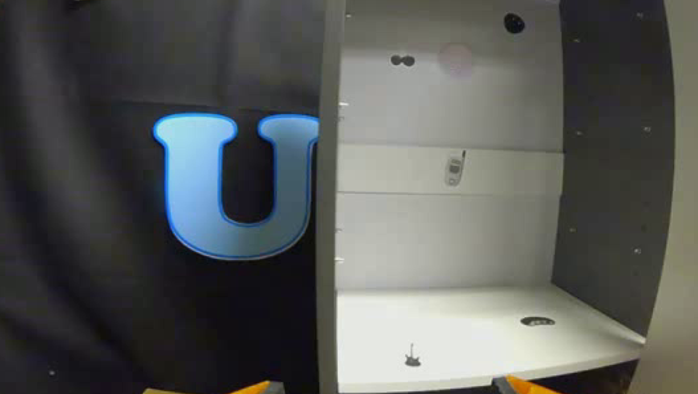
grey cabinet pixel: 334,234
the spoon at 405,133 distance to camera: Not in this picture.
